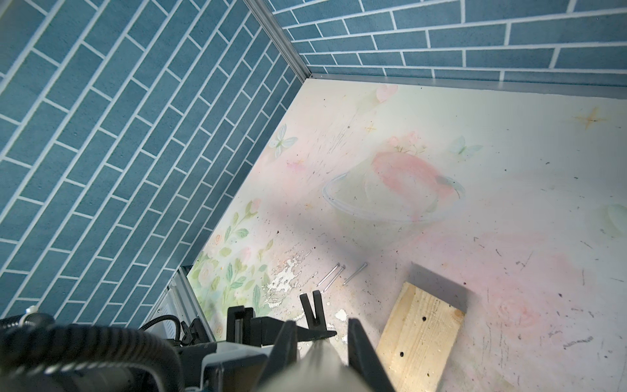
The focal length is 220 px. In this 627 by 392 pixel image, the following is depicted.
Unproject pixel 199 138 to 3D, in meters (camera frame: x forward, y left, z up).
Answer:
(0.634, 0.340, 0.175)

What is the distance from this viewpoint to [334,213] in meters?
0.476

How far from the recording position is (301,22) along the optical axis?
57.6 cm

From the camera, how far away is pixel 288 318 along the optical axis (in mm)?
445

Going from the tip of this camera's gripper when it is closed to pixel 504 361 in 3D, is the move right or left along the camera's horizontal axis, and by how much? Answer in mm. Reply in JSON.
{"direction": "right", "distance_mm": 228}

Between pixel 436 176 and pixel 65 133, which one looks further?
pixel 65 133

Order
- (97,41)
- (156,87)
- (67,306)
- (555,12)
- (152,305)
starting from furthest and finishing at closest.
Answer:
(152,305) > (67,306) > (156,87) > (97,41) > (555,12)

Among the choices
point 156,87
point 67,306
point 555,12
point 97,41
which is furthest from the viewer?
point 67,306

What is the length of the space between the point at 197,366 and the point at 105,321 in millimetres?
757

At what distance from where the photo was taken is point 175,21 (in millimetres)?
513

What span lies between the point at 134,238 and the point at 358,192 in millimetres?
631

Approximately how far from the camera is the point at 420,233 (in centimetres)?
37.2

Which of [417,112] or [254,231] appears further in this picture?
[254,231]

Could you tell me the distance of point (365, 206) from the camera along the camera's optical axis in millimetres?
444

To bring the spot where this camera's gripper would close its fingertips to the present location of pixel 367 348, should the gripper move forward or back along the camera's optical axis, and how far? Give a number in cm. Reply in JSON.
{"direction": "back", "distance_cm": 2.0}

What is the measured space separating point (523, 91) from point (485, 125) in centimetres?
7.9

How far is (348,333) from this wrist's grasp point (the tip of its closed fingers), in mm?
13

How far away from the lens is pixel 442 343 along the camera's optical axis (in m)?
0.274

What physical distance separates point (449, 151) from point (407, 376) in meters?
0.337

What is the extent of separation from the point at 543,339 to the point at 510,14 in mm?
408

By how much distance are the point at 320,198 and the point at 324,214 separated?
0.041m

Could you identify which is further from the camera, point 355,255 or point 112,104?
point 112,104

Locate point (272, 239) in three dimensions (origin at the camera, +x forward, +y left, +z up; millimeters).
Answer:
(548, 110, -85)

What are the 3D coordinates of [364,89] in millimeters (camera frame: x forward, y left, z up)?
(563, -123, 273)

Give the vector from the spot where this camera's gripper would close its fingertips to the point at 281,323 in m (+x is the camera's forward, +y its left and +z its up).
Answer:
(0.076, 0.028, -0.037)

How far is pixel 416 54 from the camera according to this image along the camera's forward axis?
0.461m

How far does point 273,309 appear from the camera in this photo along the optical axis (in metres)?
0.473
